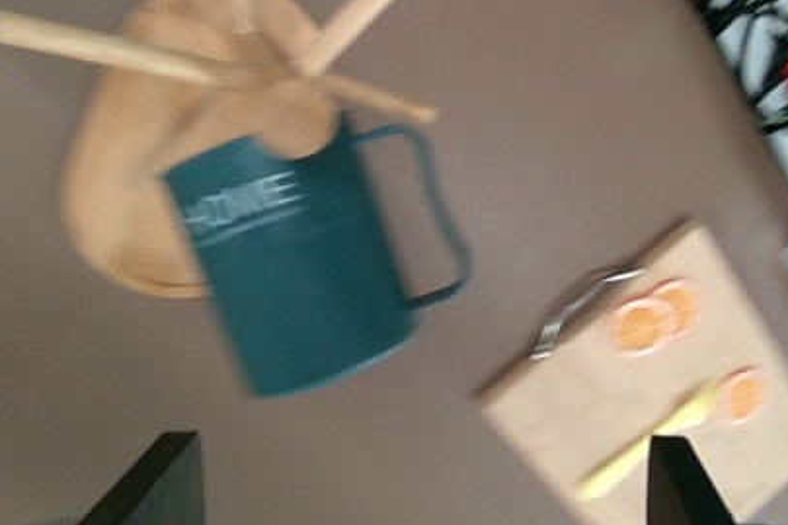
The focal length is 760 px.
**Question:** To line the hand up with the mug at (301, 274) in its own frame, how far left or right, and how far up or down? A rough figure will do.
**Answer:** Left 5 centimeters, up 2 centimeters

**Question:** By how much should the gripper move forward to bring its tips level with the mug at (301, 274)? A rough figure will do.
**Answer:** 12 centimeters

